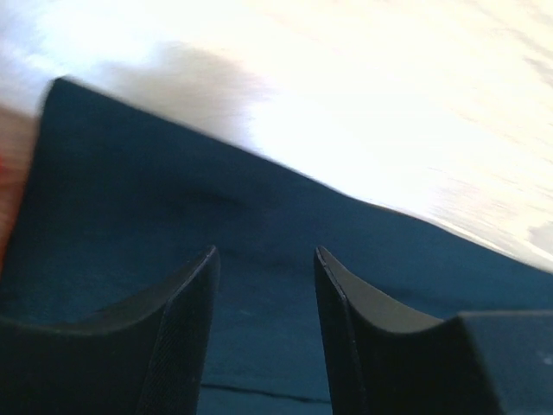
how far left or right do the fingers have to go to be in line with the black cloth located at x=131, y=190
Left by 6.5 cm

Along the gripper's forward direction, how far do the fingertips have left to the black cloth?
3.2 cm

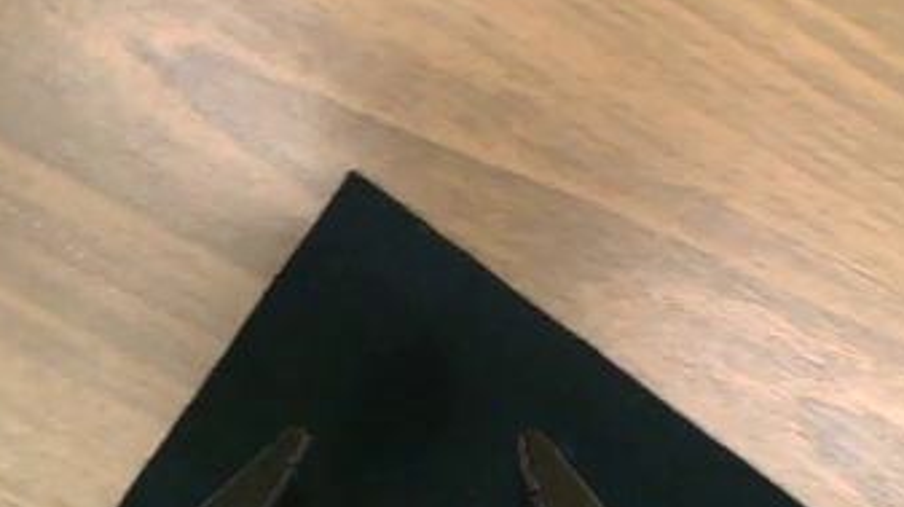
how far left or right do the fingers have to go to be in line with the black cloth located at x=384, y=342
Left by 0.5 cm

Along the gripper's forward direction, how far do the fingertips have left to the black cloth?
2.7 cm

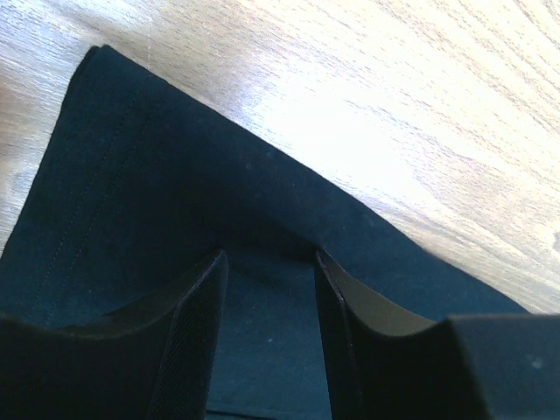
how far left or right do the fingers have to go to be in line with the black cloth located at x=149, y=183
Left by 4.4 cm

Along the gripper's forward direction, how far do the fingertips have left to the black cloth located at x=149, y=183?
1.1 cm

